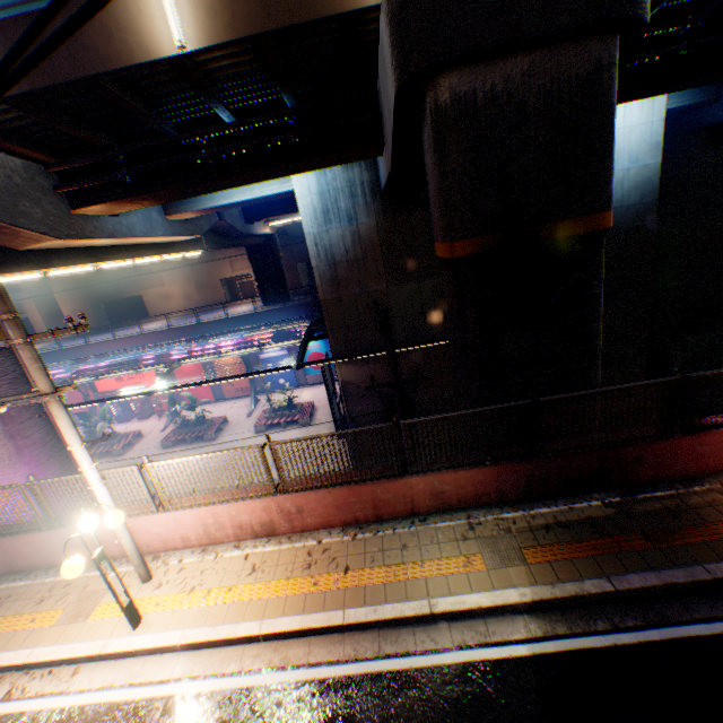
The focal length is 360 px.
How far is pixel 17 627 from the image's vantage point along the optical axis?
674 centimetres

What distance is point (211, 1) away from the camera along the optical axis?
6488mm

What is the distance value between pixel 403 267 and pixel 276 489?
1220cm

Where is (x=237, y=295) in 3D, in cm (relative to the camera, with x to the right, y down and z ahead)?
(-1776, -949, 5191)

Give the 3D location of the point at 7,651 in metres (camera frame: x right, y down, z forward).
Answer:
(-6.20, 5.08, 6.33)

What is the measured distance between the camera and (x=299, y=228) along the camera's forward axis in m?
46.8

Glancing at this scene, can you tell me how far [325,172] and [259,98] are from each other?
19.5 ft

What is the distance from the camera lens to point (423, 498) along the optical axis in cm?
726

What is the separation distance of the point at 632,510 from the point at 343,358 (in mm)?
11519

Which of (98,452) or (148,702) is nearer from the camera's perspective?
(148,702)

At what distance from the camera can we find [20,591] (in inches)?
298

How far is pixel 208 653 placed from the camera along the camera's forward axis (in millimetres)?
5828

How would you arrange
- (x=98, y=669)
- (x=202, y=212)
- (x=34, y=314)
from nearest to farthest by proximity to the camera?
(x=98, y=669)
(x=202, y=212)
(x=34, y=314)

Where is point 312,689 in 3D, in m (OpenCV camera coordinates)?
(-0.69, 4.63, 5.10)

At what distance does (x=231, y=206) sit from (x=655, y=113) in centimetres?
1807

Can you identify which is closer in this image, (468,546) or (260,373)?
(468,546)

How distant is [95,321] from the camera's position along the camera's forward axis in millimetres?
51250

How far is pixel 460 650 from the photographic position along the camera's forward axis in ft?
17.1

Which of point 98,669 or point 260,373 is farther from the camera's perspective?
point 260,373

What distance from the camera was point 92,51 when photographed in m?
6.75

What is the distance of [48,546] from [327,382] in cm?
1326

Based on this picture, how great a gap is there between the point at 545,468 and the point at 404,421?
2940 millimetres

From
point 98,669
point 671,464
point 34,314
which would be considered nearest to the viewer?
point 98,669
